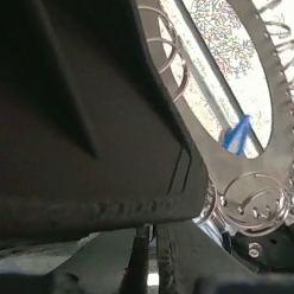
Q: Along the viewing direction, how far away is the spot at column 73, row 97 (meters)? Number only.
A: 0.061
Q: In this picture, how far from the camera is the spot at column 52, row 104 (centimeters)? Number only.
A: 6.2
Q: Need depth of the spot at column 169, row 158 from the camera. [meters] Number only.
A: 0.085
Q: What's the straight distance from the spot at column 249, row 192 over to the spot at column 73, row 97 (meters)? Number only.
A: 0.112
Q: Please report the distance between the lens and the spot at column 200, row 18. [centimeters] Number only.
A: 34.9
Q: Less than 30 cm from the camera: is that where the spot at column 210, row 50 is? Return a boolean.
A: false
